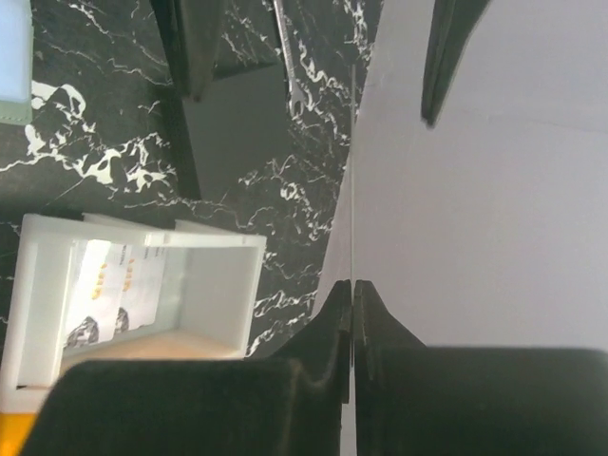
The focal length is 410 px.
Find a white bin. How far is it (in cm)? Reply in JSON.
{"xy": [214, 258], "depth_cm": 39.5}
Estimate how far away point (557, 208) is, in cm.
64.6
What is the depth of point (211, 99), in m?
0.362
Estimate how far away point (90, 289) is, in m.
0.307
